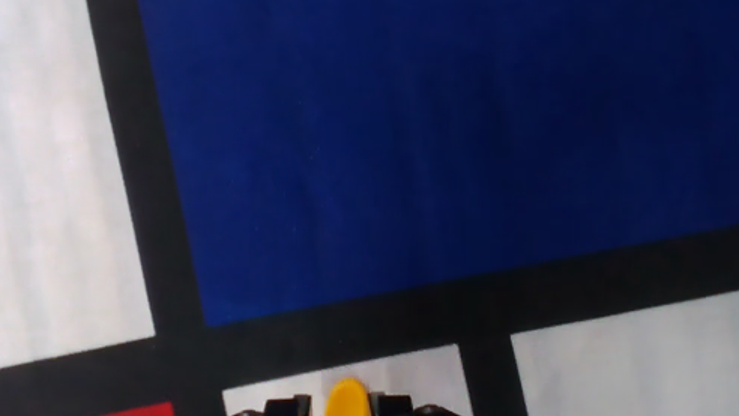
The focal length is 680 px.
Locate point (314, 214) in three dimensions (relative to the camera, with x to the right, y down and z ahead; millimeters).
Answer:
(-22, 2, 277)

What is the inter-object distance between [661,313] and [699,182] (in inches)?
2.15

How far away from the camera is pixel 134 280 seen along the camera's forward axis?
0.276m

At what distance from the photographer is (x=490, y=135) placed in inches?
10.92

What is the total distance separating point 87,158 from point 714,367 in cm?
26.7

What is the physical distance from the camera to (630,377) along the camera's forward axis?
276 mm

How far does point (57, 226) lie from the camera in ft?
0.906

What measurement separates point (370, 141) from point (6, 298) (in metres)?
0.162

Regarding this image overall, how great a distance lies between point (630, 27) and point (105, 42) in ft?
0.698

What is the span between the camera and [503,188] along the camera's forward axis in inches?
10.91

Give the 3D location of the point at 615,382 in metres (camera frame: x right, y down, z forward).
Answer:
(0.099, 0.070, 0.276)

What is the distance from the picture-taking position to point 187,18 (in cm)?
27.7

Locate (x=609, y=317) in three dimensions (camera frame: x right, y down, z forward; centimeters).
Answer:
(9.7, 4.4, 27.7)

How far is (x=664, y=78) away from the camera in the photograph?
10.94 inches

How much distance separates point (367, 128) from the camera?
0.910 feet

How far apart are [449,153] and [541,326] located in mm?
79

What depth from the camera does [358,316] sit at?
0.276m

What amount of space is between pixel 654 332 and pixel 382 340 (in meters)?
0.109
